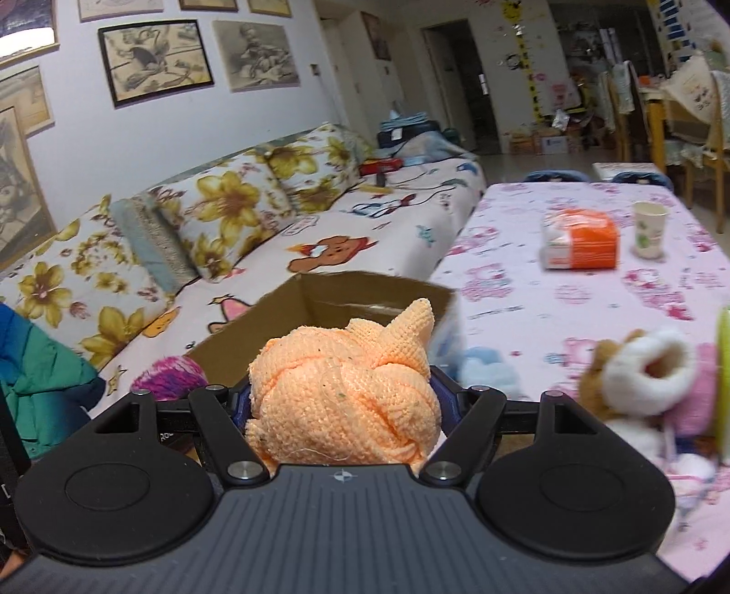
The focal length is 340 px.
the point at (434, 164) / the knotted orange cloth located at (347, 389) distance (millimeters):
1636
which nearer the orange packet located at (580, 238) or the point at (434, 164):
orange packet located at (580, 238)
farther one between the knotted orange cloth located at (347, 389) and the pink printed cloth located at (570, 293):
pink printed cloth
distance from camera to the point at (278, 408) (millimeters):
89
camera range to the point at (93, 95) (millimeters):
750
